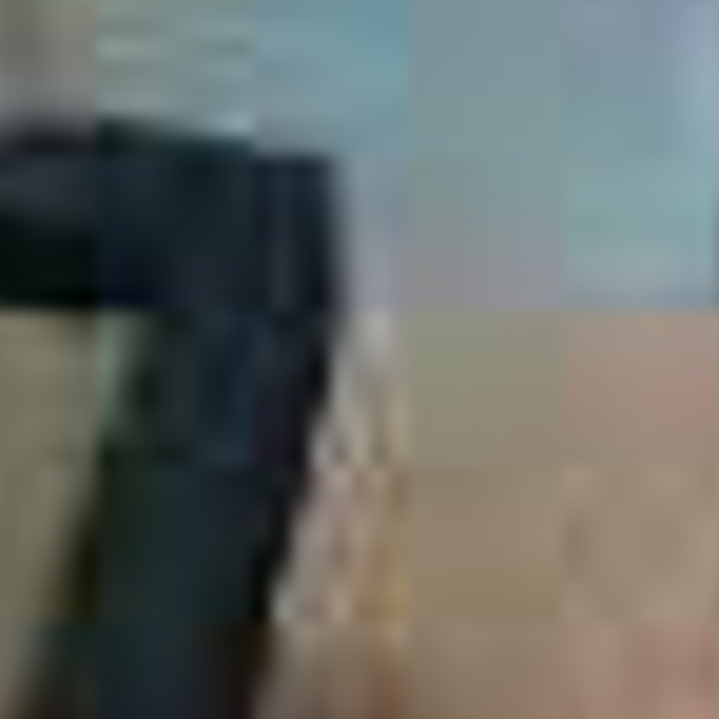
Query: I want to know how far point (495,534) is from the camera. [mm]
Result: 472
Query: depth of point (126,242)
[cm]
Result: 32.7
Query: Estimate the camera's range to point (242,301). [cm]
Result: 30.4
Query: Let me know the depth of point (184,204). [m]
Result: 0.326
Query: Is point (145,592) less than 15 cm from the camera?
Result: No
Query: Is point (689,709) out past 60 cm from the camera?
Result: No
